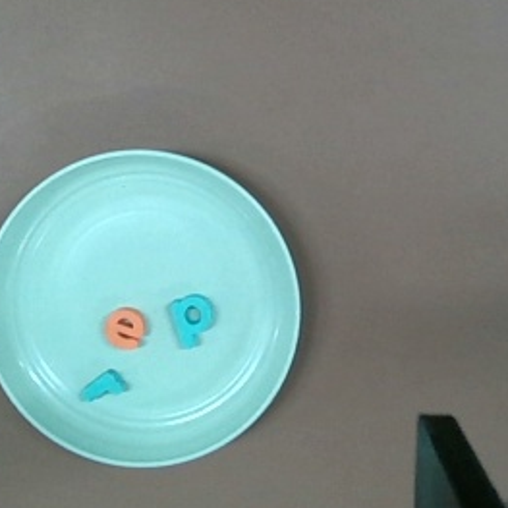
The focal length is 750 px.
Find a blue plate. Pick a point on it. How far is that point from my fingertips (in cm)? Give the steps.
Where the fingertips would meet: at (204, 431), depth ≈ 16.4 cm
Blue plate: at (153, 232), depth ≈ 47.9 cm
Ahead = object depth - fingertip depth = 47.9 - 16.4 = 31.5 cm
Right of the fingertips ≈ -5.3 cm
Down from the fingertips ≈ -1.3 cm
Straight-line distance = √(ahead² + right² + down²) = √(31.5² + (-5.3)² + (-1.3)²) = 32.0 cm
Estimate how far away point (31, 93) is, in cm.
48.4
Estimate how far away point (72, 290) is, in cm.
48.3
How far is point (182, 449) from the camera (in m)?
0.475
